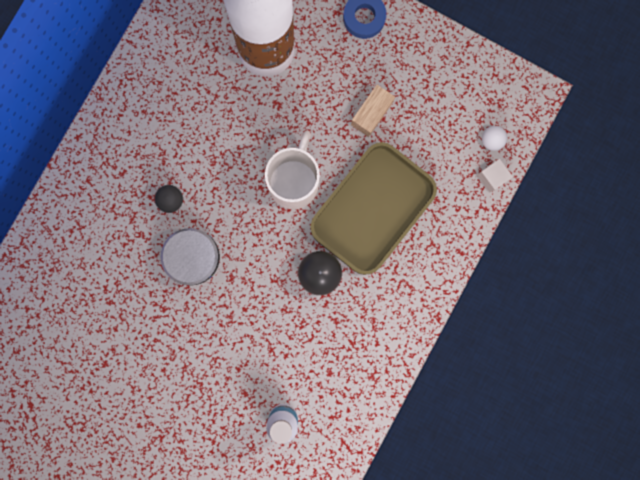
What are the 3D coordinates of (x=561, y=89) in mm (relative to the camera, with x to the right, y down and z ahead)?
(379, -236, 1177)

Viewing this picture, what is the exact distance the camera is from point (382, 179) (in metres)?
1.159

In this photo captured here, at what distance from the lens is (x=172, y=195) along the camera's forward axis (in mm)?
1113

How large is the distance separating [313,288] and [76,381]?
0.387m

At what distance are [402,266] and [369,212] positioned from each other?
0.097 metres

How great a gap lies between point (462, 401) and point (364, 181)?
97.1cm

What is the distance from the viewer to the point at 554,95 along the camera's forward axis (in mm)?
1176

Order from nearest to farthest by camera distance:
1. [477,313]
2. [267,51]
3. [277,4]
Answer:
[277,4]
[267,51]
[477,313]

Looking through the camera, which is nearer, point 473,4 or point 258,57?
point 258,57

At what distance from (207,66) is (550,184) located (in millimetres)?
1129

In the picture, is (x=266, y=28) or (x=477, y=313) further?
(x=477, y=313)

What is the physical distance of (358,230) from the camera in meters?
1.153

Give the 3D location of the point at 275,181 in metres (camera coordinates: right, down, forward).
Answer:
(-0.068, -0.090, 1.154)

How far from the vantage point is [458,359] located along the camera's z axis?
6.360ft

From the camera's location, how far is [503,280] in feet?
6.413

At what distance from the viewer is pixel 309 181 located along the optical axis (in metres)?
1.155

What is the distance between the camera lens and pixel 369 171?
3.803ft
